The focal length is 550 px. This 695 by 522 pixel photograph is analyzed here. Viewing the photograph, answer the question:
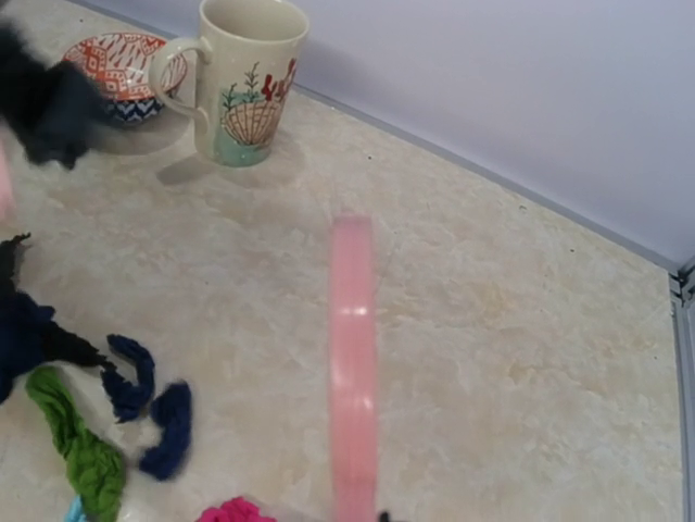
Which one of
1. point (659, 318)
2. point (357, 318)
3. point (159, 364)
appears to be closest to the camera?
point (357, 318)

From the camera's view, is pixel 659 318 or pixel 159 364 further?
pixel 659 318

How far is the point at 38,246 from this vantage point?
15.66 inches

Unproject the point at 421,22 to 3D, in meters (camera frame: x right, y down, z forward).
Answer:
(0.083, -0.249, 0.549)

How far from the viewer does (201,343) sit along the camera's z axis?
388mm

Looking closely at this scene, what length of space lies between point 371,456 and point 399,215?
0.432 metres

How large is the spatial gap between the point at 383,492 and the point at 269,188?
284 mm

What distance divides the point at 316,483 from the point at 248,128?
0.297 m

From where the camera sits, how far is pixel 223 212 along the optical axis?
471 millimetres

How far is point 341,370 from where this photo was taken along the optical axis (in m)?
0.110

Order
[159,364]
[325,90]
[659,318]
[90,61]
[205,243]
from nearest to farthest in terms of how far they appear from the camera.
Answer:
1. [159,364]
2. [205,243]
3. [90,61]
4. [659,318]
5. [325,90]

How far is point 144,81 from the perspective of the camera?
52.8 cm

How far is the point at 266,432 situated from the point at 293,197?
22.7cm

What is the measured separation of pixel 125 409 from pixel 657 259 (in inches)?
24.05

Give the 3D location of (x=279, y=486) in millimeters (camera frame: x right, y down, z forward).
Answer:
(-40, 144, 338)

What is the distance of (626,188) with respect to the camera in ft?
1.965

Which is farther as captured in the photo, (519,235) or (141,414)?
(519,235)

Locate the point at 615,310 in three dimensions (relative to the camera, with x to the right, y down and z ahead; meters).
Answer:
(0.279, 0.050, 0.531)

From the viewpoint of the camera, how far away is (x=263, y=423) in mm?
363

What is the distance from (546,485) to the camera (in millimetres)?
387

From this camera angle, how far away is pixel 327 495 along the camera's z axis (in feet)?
1.123

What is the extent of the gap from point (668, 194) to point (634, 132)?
0.304ft

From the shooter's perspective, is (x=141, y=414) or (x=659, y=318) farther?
(x=659, y=318)
